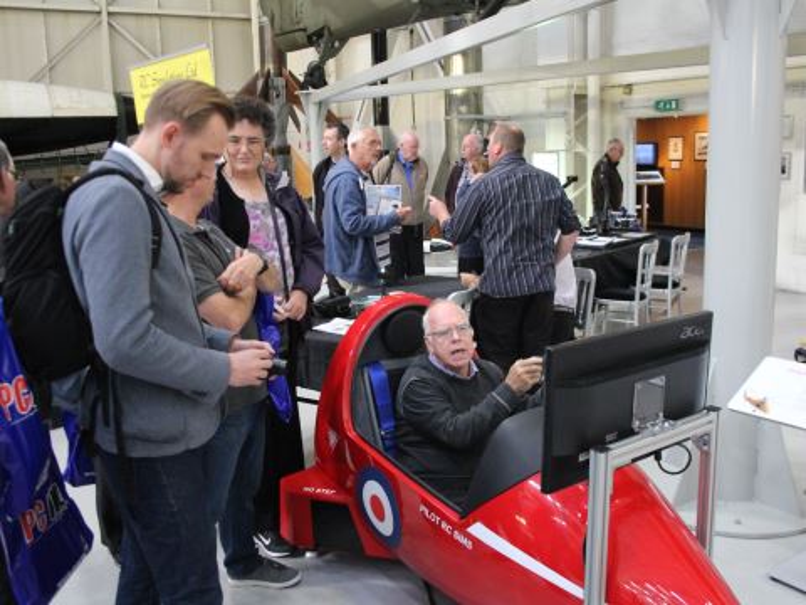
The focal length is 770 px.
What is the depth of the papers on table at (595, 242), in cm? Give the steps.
Edges: (577, 240), (615, 242)
Physical size ~ 32.5 cm
Apparent size = sqrt((615 - 577)**2 + (242 - 240)**2) = 38 px
Distance = focal length * physical size / apparent size = 770 * 32.5 / 38 = 658.6 cm
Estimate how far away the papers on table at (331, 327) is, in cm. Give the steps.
Edges: (312, 329), (354, 319)
Physical size ~ 20.0 cm
Apparent size = sqrt((354 - 312)**2 + (329 - 319)**2) = 43 px
Distance = focal length * physical size / apparent size = 770 * 20.0 / 43 = 358.1 cm
